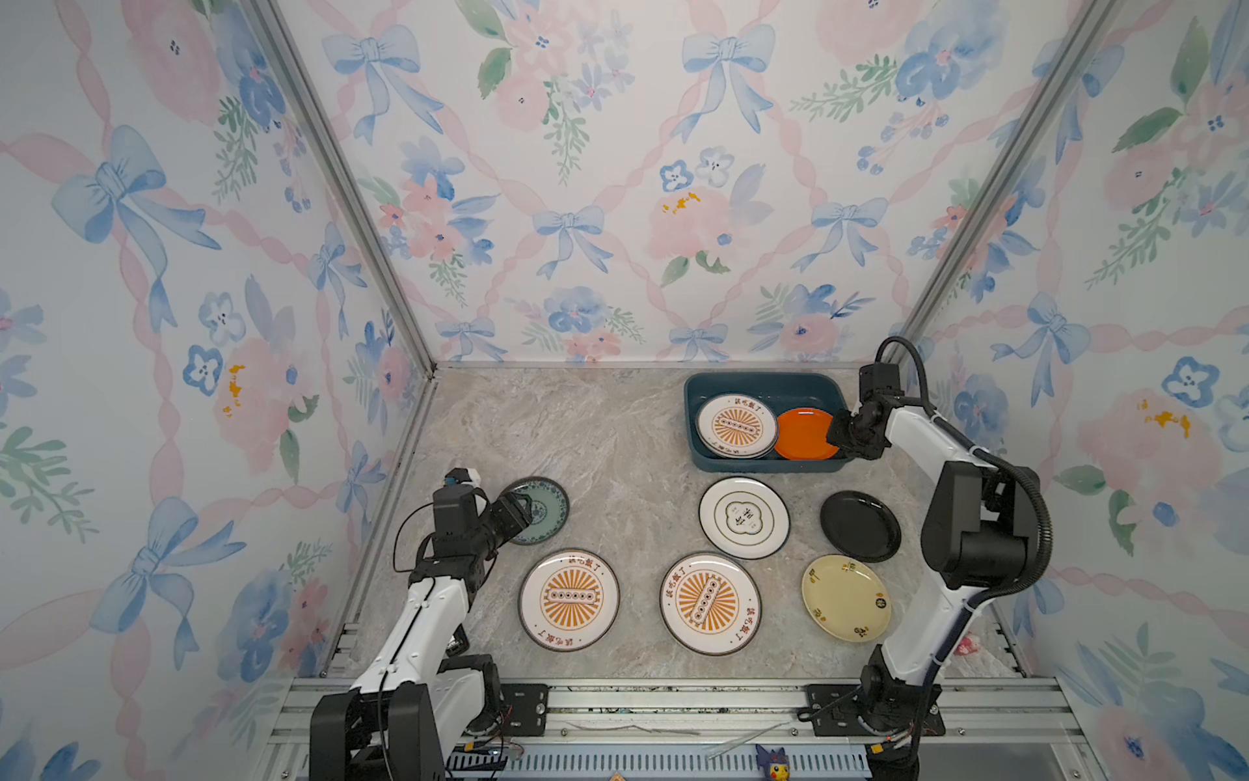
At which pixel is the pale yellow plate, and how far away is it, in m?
(846, 598), 0.862 m
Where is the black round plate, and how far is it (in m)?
(858, 526), 0.943 m
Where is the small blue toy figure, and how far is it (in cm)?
(775, 765), 68.6 cm
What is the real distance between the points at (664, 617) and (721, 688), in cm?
13.9
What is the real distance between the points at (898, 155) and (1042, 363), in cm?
44.0
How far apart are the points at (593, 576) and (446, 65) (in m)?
0.891
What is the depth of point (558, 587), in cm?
87.3
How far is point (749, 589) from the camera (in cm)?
86.9
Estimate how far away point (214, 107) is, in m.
0.640
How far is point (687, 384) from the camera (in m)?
1.106
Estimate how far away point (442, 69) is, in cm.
78.1
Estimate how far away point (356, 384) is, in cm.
96.5
